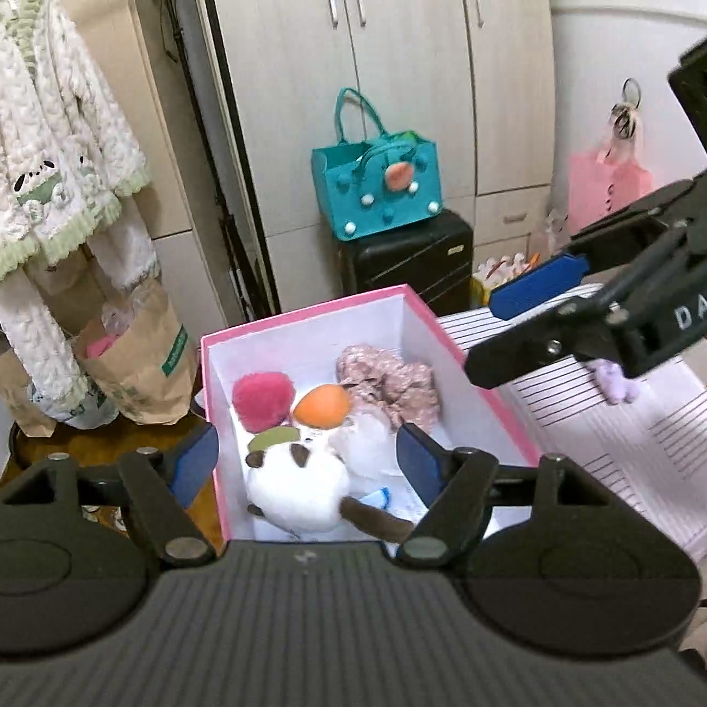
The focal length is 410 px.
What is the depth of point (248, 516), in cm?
29.1
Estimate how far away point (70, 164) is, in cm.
67.8
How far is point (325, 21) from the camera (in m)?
0.744
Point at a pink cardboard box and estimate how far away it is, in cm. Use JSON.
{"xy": [463, 397], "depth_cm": 30.4}
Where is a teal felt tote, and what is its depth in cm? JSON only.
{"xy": [375, 185], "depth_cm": 85.6}
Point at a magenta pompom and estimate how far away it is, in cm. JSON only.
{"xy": [262, 401], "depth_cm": 36.8}
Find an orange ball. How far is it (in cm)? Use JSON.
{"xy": [323, 407], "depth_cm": 34.4}
